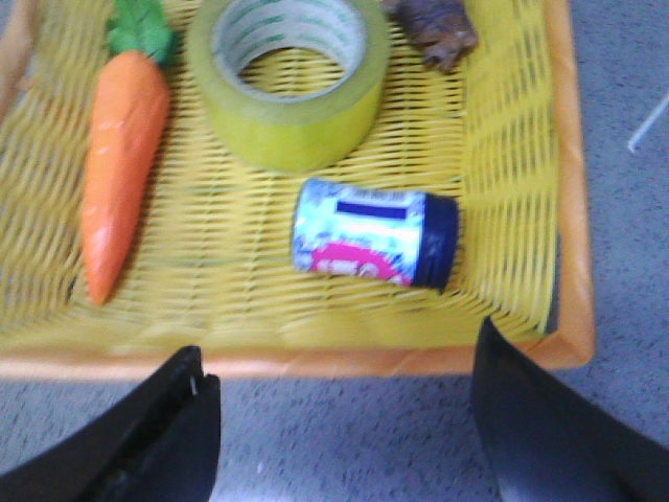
Looking at the picture, what's the actual width of the small printed can in metres?
0.043
What would the small printed can measure tip to tip in metres?
0.078
Could you estimate how far the toy carrot is from the camera in metres?
0.284
Which of the tape and the small printed can is at the front, depth-wise?
small printed can
